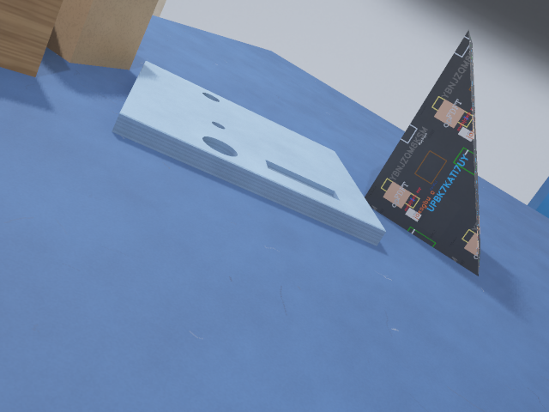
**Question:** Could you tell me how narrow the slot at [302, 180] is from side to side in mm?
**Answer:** 13 millimeters

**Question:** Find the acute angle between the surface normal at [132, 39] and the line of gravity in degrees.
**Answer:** 90°

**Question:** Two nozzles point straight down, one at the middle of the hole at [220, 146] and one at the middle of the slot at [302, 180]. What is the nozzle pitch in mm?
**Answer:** 50 millimeters

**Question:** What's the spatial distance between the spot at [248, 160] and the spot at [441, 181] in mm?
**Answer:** 132 millimeters

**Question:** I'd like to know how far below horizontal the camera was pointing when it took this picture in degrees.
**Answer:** 19°

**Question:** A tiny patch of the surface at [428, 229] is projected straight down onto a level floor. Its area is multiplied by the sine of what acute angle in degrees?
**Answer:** 0°

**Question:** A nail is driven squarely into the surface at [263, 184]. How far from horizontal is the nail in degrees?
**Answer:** 0°

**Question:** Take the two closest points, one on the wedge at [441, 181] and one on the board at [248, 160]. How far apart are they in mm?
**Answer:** 12 millimeters

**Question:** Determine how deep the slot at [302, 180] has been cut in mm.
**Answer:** 3 millimeters

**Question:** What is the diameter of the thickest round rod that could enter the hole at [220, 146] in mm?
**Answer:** 20 millimeters

